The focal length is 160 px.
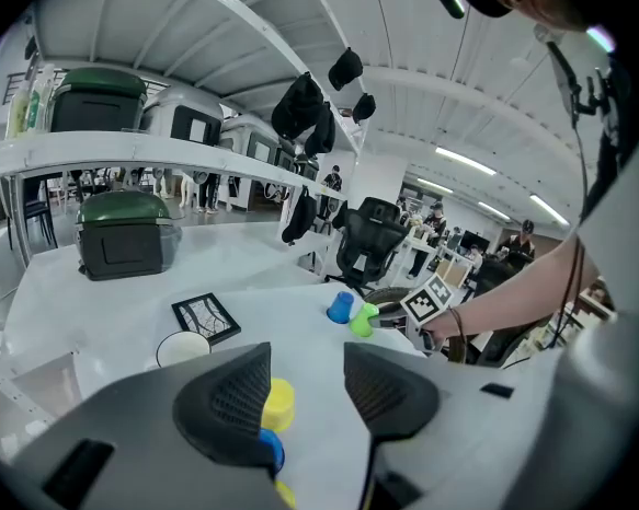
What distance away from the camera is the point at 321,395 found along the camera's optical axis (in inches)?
9.71

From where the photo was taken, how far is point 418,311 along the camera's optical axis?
11.61 inches

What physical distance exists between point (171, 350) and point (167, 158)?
35.7cm

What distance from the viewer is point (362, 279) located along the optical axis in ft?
5.132

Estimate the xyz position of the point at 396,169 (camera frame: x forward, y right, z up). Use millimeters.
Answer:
(4381, 2267, 2527)

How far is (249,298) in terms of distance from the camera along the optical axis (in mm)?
436

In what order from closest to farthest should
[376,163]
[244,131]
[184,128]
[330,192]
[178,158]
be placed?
[178,158] → [184,128] → [244,131] → [330,192] → [376,163]

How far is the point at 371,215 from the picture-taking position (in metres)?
1.259

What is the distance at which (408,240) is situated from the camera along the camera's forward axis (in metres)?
2.245

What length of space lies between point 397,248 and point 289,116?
1.513 m

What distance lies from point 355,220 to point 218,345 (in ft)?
4.249

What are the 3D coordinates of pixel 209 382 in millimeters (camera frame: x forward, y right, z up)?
(53, -49, -58)

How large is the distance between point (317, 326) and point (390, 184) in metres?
5.211

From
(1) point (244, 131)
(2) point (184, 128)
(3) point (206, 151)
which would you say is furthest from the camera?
(1) point (244, 131)

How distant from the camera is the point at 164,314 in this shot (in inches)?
10.83

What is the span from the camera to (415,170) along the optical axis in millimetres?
4484

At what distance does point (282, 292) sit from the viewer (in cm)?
50.7

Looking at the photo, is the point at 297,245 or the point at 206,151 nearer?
the point at 206,151

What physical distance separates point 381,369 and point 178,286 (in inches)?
21.23

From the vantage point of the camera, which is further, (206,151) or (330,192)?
(330,192)

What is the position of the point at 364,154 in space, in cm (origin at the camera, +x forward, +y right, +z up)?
(452.7, 137.8, 301.9)

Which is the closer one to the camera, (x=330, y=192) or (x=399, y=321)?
(x=399, y=321)

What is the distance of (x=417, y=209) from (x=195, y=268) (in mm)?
5649
